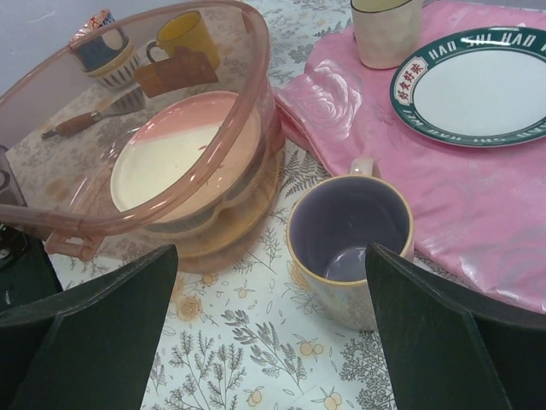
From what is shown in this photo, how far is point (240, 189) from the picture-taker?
0.366 metres

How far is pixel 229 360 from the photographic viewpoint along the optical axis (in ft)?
1.050

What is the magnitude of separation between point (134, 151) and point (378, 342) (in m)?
0.379

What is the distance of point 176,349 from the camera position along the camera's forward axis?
0.344 m

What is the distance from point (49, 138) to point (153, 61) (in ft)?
1.152

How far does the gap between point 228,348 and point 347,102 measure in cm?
32.7

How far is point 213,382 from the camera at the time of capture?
0.314 metres

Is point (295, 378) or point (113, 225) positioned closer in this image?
point (113, 225)

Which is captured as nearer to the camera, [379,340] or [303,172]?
[379,340]

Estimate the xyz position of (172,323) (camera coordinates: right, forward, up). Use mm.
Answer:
(-109, 362, -124)

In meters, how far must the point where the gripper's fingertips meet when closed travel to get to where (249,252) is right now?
0.234

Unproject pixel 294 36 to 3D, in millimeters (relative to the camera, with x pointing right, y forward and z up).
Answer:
(39, 604, 313)

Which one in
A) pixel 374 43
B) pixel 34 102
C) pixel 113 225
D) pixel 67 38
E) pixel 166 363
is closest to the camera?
pixel 113 225

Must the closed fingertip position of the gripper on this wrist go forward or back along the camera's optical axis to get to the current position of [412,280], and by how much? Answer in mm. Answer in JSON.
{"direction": "back", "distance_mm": 51}

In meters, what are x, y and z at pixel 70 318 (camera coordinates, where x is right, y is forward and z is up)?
(-0.044, 0.072, -0.024)

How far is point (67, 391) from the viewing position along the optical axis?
0.072m

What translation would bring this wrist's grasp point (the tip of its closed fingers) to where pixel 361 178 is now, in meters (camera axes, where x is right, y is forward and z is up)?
(0.066, 0.096, 0.041)

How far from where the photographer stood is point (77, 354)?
74 millimetres

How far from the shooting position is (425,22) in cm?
49.4

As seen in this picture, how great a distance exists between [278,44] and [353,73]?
0.699ft

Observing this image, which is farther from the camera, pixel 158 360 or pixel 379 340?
pixel 158 360

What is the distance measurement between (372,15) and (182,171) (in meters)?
0.302

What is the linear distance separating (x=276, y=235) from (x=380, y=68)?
0.939 feet

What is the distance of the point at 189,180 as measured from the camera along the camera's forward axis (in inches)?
9.37

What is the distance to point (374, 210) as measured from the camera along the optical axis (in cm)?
26.0

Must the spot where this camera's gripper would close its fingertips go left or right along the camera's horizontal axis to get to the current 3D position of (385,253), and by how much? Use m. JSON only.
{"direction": "right", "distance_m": 0.044}

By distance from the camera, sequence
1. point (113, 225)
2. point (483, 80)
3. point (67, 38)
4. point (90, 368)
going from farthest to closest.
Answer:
1. point (67, 38)
2. point (483, 80)
3. point (113, 225)
4. point (90, 368)
